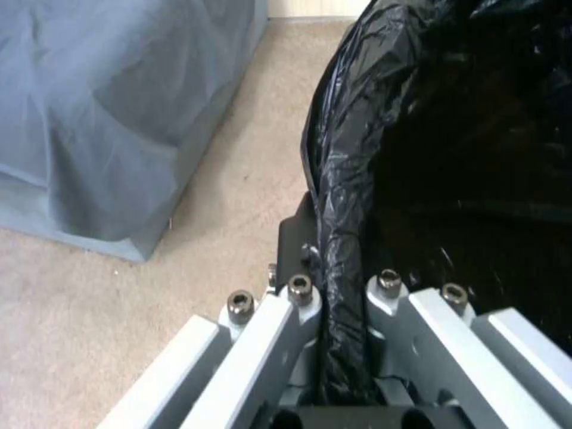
The nearer to the camera, of pixel (78, 139) and pixel (27, 215), is pixel (78, 139).
Relative to the camera, pixel (177, 137) sits at a depth of 52.5 centimetres.
From the viewpoint of this photo, pixel (117, 387) is 46.6 centimetres away.
Between pixel (226, 173) and pixel (42, 394), the lens is nearest to pixel (42, 394).
